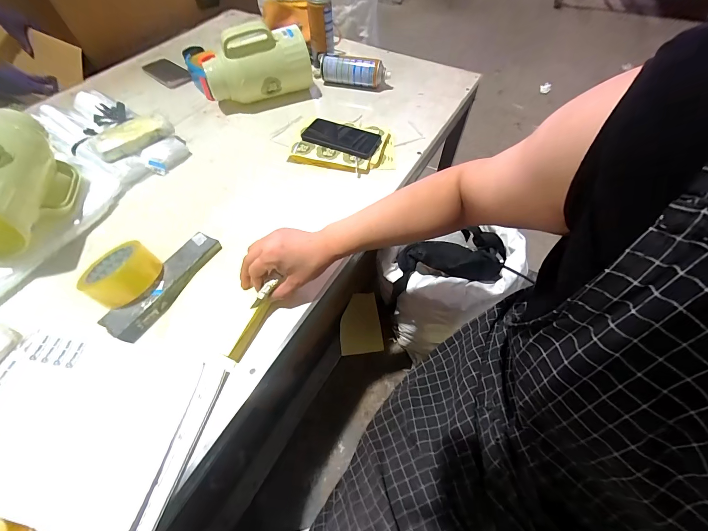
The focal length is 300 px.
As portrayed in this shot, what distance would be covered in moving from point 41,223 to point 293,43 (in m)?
0.66

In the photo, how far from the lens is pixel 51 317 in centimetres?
45.9

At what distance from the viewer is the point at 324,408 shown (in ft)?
2.71

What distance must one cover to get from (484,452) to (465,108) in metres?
0.85

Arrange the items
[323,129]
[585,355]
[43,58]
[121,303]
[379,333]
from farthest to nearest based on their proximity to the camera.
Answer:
[43,58] → [379,333] → [323,129] → [121,303] → [585,355]

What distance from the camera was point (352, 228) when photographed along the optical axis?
1.428ft

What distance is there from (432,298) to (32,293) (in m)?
0.73

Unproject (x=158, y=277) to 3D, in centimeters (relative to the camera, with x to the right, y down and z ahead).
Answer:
(-31.3, 2.0, 48.6)

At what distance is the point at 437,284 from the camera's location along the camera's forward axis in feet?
2.27

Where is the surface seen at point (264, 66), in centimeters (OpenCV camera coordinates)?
(-21.4, -47.4, 72.8)

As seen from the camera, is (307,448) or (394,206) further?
(307,448)

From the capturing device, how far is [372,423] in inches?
16.99

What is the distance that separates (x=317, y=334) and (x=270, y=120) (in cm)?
59.0

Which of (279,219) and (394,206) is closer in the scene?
(394,206)

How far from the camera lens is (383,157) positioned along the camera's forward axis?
0.68 meters

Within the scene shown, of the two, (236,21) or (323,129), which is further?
(236,21)

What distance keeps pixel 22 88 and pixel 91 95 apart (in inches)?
22.72

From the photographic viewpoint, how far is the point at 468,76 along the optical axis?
0.85 metres

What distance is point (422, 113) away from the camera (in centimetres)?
79.6

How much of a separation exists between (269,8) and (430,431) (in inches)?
50.85

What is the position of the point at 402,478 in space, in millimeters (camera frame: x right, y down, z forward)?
(60, 262, 375)

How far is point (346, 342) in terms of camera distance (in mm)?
920

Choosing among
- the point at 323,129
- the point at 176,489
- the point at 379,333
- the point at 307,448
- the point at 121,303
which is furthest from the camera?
the point at 379,333
